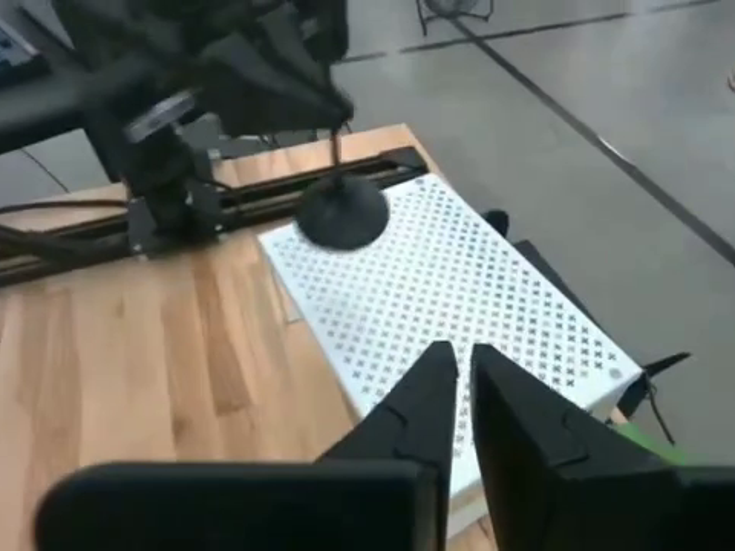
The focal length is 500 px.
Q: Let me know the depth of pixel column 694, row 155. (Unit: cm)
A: 228.5 cm.
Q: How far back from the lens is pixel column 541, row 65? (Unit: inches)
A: Its depth is about 117.0 in.
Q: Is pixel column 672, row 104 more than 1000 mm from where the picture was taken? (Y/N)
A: Y
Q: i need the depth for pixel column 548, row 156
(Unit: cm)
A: Approximately 232.4 cm.
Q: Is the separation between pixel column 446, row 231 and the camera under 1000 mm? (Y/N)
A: Y
